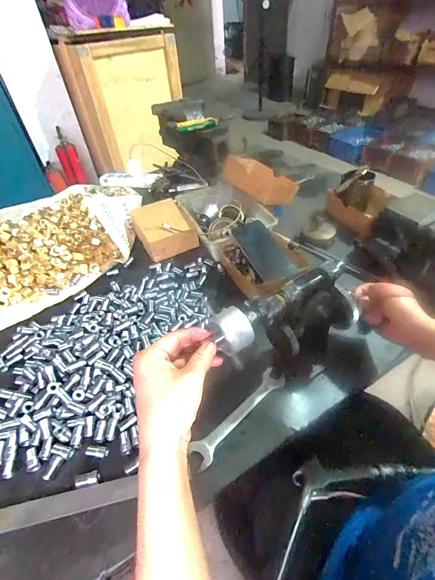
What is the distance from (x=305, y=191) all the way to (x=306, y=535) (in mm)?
875

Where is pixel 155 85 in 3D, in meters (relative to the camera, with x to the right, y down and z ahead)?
(-0.394, -1.295, 1.867)

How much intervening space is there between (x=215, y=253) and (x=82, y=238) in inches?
13.39

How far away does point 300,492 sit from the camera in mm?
468

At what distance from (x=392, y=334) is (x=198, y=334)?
0.975 ft

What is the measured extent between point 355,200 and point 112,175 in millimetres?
776

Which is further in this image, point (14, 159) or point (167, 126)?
point (14, 159)

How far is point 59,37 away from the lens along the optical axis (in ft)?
5.420

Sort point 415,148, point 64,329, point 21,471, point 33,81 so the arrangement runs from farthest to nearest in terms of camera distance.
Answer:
point 415,148 > point 33,81 > point 64,329 > point 21,471

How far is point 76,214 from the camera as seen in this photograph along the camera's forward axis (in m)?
0.843

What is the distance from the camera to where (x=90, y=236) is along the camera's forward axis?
0.745 meters

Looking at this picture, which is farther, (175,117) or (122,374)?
(175,117)

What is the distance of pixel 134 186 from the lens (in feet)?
3.238

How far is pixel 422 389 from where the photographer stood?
99.7cm

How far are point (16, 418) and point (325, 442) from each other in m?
0.492

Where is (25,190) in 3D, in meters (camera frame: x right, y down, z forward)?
(-1.254, -0.649, 1.934)

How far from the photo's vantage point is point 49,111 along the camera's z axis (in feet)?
7.002

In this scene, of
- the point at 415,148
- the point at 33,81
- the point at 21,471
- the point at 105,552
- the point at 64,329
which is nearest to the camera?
the point at 105,552

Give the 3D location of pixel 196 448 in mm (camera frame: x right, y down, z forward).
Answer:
(-28, 207, 390)

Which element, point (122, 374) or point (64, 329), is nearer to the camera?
point (122, 374)

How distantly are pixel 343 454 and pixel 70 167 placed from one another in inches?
88.92

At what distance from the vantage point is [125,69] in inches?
68.92

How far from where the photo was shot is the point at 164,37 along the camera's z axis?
178.7cm
